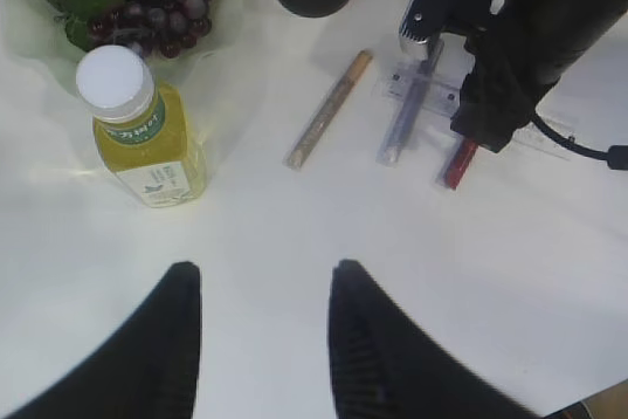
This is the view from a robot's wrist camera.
If I tell the robot to shift its gripper rightward in the camera frame, will that help it reach the bottle seen at (145,144)?
no
If this image were rotated 180 degrees, which side of the bottle seen at (145,144) would the gripper be on, left or right?
left
